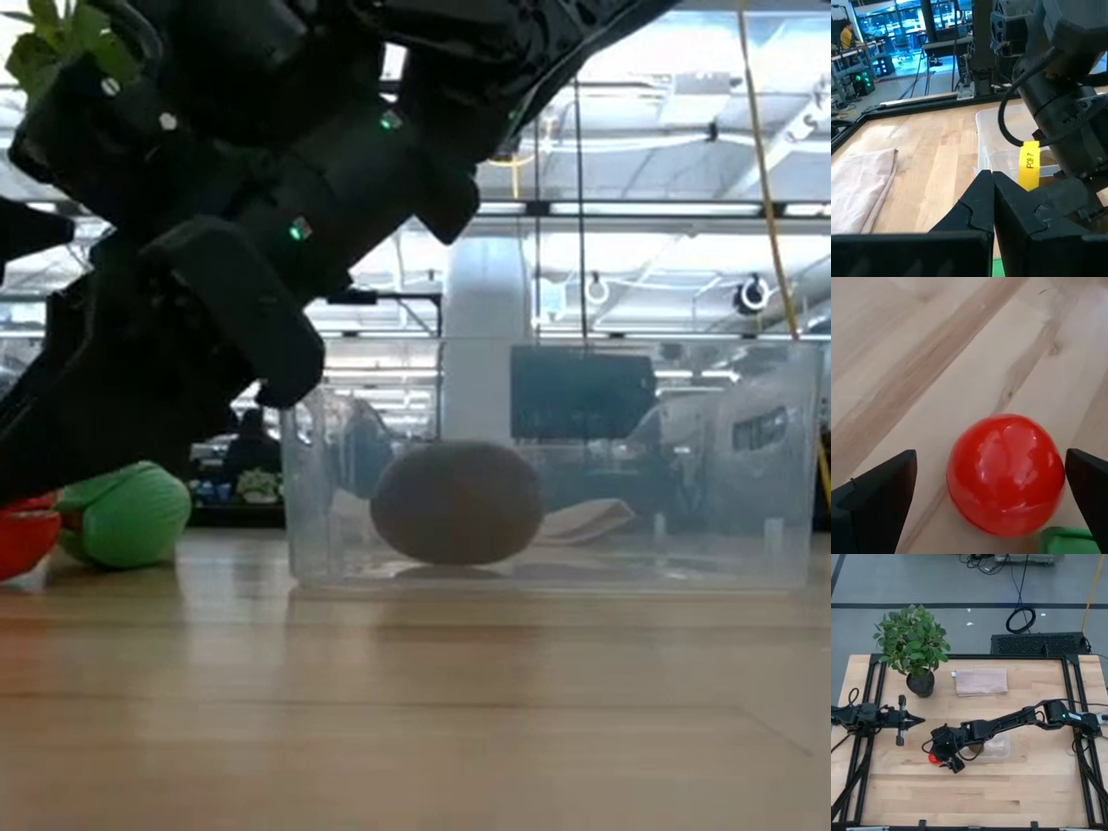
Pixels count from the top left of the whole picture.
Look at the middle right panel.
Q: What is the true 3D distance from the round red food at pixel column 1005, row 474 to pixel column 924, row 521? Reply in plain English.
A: Roughly 53 mm.
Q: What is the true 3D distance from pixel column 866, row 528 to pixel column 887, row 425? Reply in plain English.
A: Roughly 80 mm.
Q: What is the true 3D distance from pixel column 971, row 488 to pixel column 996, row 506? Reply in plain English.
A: Roughly 11 mm.
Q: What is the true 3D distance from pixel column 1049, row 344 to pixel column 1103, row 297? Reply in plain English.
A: Roughly 83 mm.
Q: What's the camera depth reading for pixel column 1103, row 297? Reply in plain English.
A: Close to 214 mm.
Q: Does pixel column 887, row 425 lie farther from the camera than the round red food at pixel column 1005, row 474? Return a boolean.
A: true
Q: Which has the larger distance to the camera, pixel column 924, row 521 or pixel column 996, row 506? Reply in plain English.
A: Farther: pixel column 924, row 521
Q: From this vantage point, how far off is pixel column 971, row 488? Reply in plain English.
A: It's 96 mm away.
